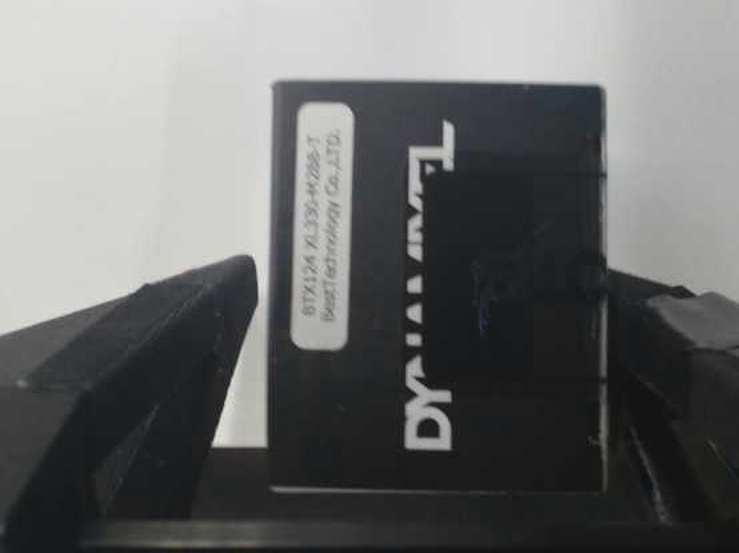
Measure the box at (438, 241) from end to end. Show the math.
Physical size: about 5.7 cm
Edge pixels: (437, 491), (440, 84)
Apparent size = sqrt((440 - 437)^2 + (491 - 84)^2) = 407 px
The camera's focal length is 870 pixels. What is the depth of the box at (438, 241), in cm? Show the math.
Depth = focal length * physical size / apparent size = 870 * 5.7 / 407 = 12.2 cm
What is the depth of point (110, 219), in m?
0.180
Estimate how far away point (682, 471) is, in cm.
12.7
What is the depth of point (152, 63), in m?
0.181
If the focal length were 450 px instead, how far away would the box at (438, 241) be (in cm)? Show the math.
Depth = focal length * physical size / apparent size = 450 * 5.7 / 407 = 6.3 cm
